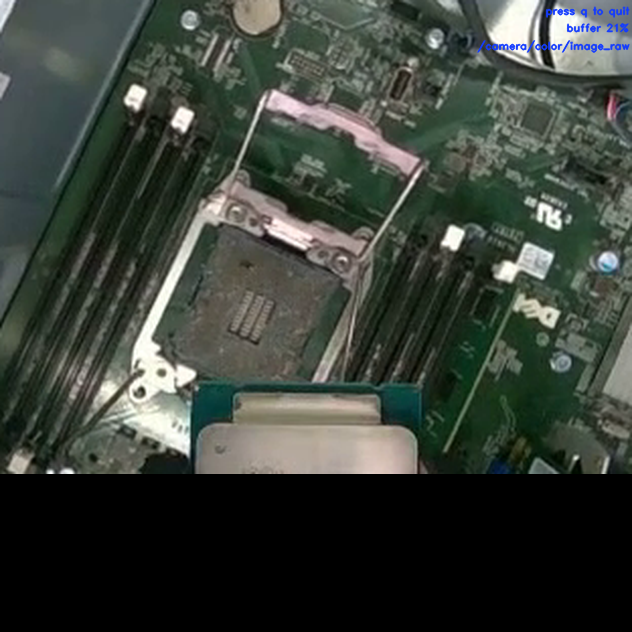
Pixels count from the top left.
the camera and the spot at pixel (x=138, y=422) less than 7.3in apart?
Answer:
no
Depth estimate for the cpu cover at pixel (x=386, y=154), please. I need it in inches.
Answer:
12.8
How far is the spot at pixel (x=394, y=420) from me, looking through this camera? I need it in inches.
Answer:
6.5
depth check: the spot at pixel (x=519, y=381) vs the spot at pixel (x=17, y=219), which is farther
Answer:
spot at pixel (x=519, y=381)
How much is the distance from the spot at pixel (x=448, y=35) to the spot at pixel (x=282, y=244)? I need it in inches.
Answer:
4.3
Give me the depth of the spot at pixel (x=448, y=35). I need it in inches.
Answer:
13.0
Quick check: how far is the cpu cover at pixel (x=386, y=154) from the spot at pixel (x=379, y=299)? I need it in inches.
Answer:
2.3
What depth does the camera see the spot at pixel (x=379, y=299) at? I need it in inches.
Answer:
12.9
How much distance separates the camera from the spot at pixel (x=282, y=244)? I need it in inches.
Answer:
12.8
